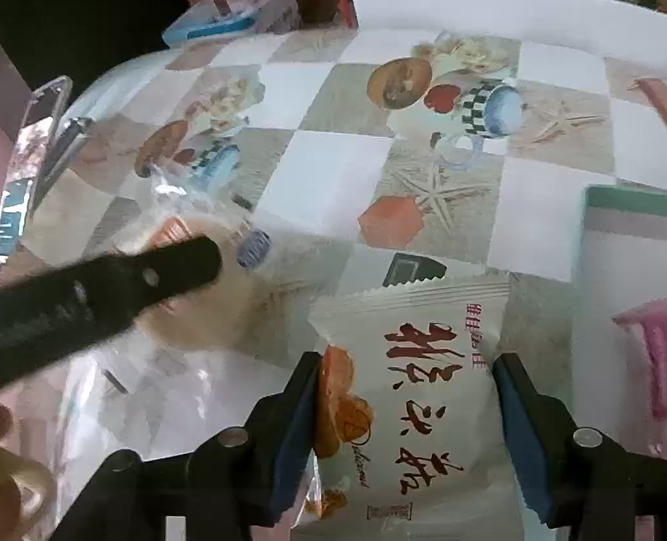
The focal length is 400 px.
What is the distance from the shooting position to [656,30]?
0.18 metres

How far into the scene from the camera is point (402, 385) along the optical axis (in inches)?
4.07

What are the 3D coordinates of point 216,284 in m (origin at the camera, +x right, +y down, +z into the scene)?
(-0.045, 0.005, 0.149)

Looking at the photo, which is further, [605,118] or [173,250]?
[605,118]

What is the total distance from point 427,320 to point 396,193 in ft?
0.31

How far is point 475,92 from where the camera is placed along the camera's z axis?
0.683 ft

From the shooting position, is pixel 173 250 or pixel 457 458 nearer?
pixel 457 458

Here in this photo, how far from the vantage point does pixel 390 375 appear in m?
0.10

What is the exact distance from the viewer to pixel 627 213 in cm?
13.7

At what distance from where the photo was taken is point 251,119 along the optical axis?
24.6 cm

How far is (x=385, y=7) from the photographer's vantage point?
0.28 meters

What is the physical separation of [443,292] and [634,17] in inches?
10.70

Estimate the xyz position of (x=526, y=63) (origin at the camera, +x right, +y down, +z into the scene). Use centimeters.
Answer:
(12.0, -13.5, 21.1)

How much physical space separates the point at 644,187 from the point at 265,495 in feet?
0.69

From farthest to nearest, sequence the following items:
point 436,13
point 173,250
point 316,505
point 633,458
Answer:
1. point 436,13
2. point 173,250
3. point 316,505
4. point 633,458

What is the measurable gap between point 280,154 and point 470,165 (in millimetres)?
107

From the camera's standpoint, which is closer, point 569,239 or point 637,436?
point 637,436

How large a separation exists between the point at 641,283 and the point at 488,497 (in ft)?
0.38

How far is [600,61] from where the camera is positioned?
20.0 cm

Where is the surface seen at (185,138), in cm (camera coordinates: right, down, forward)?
(-10.7, -9.0, 25.7)

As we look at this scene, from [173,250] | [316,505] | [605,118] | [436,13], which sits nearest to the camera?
[316,505]

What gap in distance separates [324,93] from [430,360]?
0.20 meters

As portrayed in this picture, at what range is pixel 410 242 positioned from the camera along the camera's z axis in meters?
0.18
